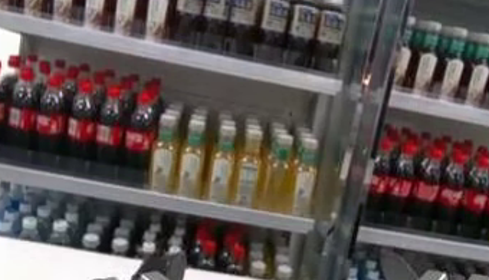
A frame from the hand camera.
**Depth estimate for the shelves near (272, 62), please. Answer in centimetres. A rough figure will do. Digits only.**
121

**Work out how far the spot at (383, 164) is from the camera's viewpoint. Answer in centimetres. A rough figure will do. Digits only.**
123

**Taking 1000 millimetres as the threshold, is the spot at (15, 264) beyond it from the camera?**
no

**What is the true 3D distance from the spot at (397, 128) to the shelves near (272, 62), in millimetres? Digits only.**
593

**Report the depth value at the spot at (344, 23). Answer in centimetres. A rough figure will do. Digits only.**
119

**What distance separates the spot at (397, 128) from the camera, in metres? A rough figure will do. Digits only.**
1.57

